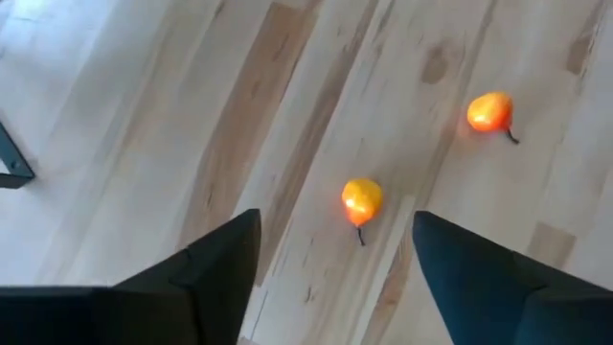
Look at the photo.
Measured left/right from the fingertips, the small orange fruit @ x=361, y=199 sits 2.8 cm to the right.
Along the gripper's pointing direction, the small orange fruit @ x=361, y=199 lies ahead of the fingertips by 10.9 cm.
